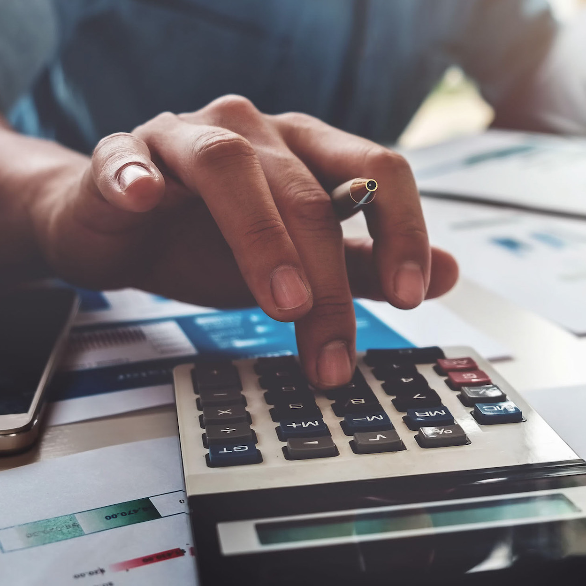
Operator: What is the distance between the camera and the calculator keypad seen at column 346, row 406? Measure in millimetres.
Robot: Approximately 361 millimetres.
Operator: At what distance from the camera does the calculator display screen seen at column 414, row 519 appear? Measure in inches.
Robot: The depth is 11.7 inches.
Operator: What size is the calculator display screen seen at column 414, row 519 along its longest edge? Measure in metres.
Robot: Best guess, 0.087 metres.
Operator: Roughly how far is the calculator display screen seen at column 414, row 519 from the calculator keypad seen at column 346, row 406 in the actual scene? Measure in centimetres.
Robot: My estimate is 7.1 centimetres.
